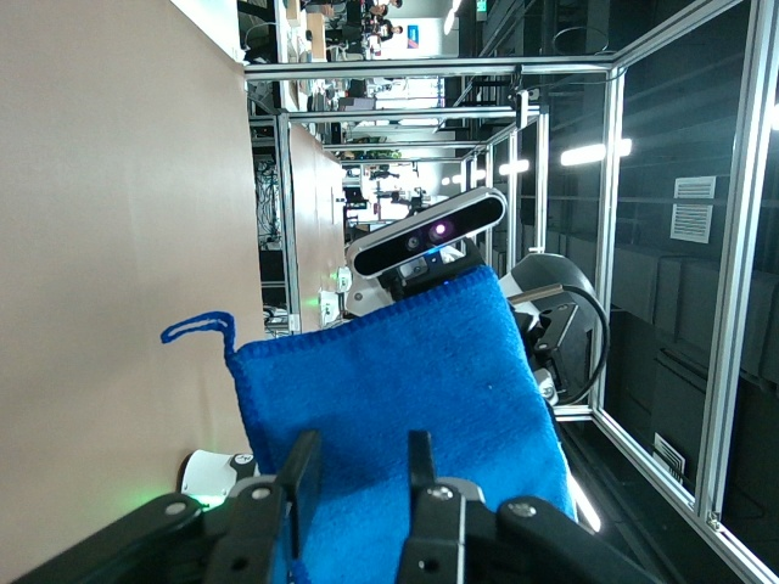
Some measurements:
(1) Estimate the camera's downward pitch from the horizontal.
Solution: ~0°
